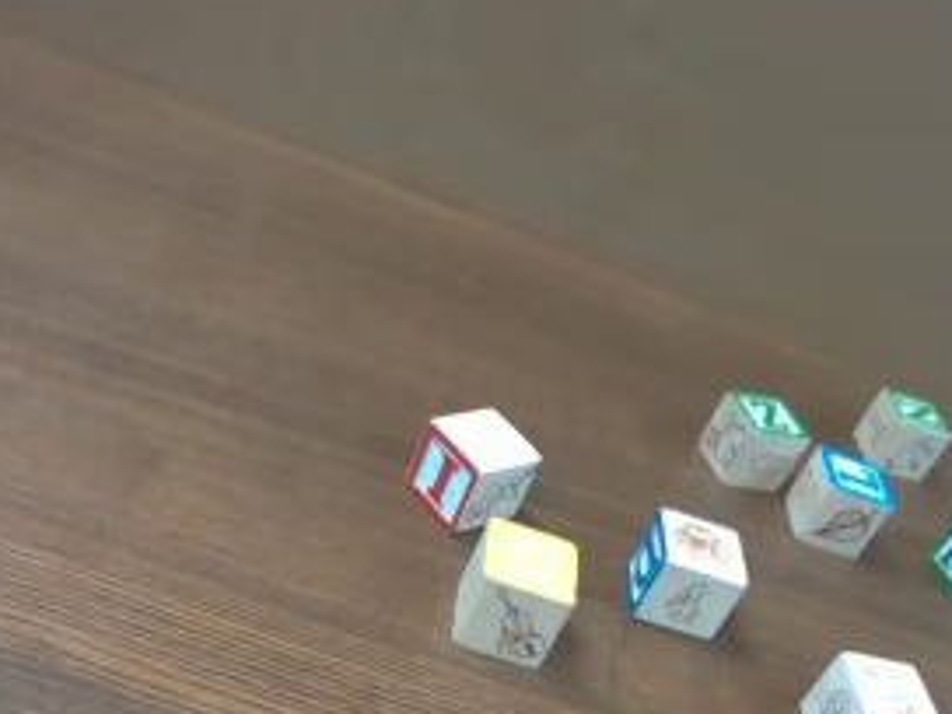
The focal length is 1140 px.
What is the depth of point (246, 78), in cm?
58.8
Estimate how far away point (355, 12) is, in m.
0.564
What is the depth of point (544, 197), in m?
0.609
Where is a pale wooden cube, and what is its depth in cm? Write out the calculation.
Position in the image: (523, 575)
Opposite edges: (495, 657), (538, 531)
Span in pixels = √((538 − 495)² + (657 − 531)²) = 133 px
Actual span ≈ 4.1 cm
Distance = focal length × actual span / span in pixels = 1140 × 4.1 / 133 = 35.1 cm
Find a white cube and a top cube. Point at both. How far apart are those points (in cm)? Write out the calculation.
White cube: pixel (684, 575), depth ≈ 38.3 cm
Top cube: pixel (474, 467), depth ≈ 38.0 cm
Offset in the image plane ≈ 7.9 cm
Depth offset = 38.3 − 38.0 = 0.3 cm
Distance = √(offset in the image plane² + depth offset²) = √(7.9² + 0.3²) = 7.9 cm
